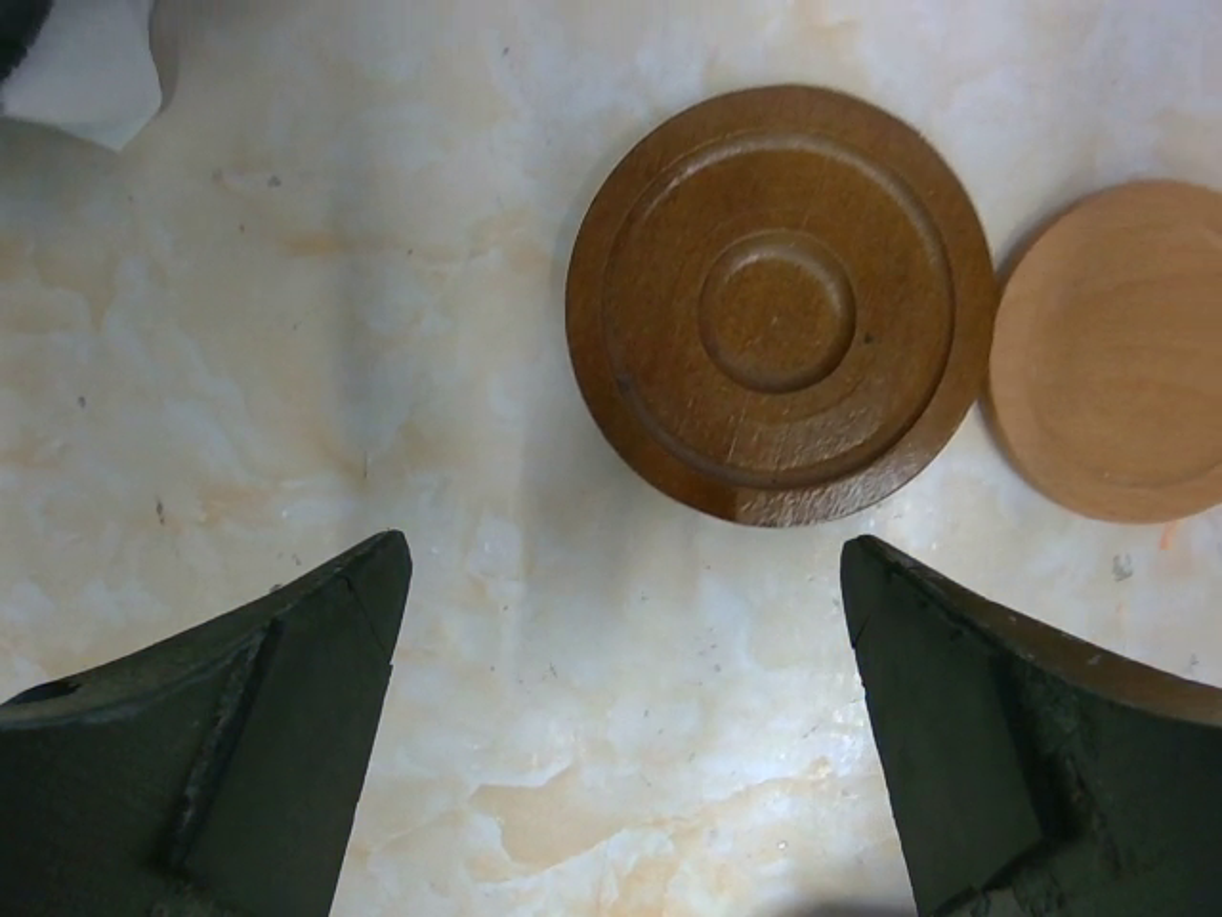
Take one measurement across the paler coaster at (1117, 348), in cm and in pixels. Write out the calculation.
Actual size ~ 8.6 cm
Edges: (1103, 191), (1103, 520)
Apparent size = 520 - 191 = 329 px
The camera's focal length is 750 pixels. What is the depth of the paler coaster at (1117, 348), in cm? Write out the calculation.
Distance from the camera = focal length * actual size / apparent size = 750 * 8.6 / 329 = 19.6 cm
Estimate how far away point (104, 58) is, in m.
0.17
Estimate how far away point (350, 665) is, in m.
0.12
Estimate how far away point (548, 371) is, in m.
0.20
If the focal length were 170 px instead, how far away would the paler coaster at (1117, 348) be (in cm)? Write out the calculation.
Distance from the camera = focal length * actual size / apparent size = 170 * 8.6 / 329 = 4.4 cm
